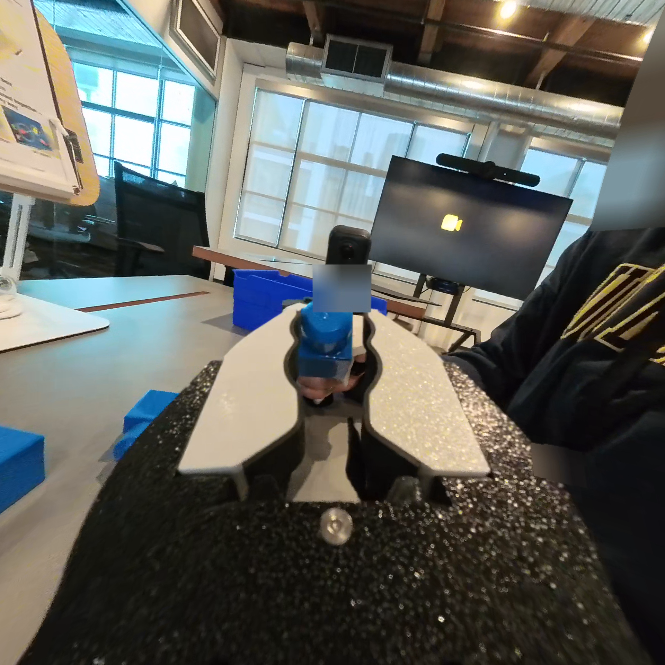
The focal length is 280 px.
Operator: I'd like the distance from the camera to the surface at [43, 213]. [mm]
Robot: 2626 millimeters
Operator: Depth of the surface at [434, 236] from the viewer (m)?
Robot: 2.79 meters
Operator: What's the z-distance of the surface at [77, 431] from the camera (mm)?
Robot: 205 millimeters
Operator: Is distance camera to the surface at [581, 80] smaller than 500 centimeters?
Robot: yes
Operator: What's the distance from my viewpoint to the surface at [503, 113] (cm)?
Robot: 299 centimeters
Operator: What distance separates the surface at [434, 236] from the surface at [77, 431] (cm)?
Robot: 303 centimeters
